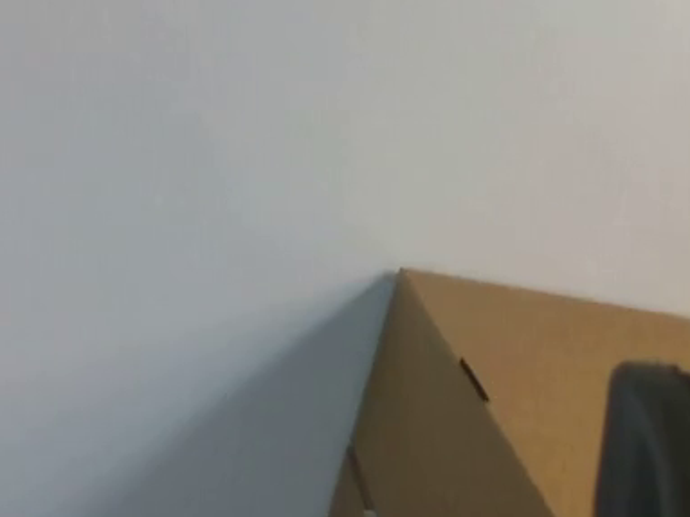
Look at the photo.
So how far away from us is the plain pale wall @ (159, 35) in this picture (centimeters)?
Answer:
I'd say 63.8 centimeters.
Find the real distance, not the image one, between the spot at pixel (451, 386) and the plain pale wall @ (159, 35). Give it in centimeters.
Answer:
Estimated: 26.7 centimeters.
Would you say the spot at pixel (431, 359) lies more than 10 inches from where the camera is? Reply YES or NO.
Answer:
YES.
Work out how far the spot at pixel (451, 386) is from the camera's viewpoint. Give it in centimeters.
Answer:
It's about 63.7 centimeters away.
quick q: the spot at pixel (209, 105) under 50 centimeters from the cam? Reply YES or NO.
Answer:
NO.
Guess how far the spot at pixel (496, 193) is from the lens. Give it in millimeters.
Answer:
Roughly 716 millimeters from the viewpoint.
